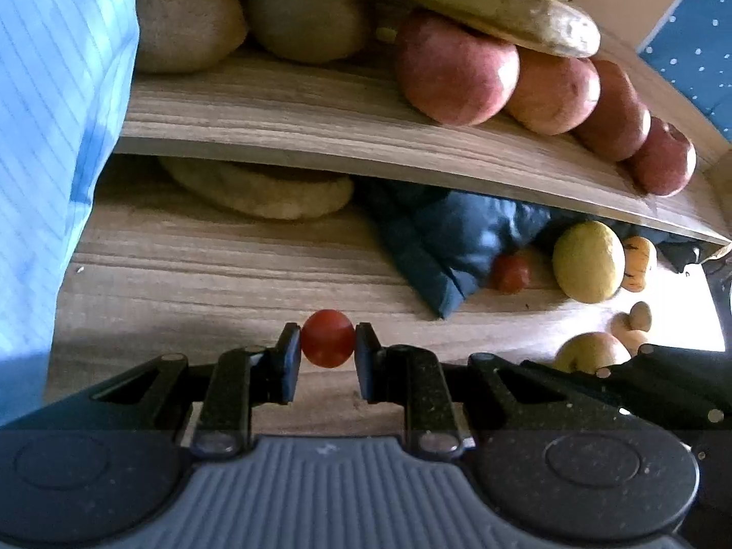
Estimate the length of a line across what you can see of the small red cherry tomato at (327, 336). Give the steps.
Physical size ≈ 2.5 cm
Edge pixels: (325, 368), (330, 309)
Apparent size = √((330 - 325)² + (368 - 309)²) = 59 px
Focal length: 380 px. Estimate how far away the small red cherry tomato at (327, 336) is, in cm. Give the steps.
Distance = focal length · physical size / apparent size = 380 · 2.5 / 59 = 16.1 cm
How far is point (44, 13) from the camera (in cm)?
6.9
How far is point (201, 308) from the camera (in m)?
0.174
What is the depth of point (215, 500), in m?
0.042
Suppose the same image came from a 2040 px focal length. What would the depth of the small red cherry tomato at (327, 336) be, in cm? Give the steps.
Distance = focal length · physical size / apparent size = 2040 · 2.5 / 59 = 86.4 cm
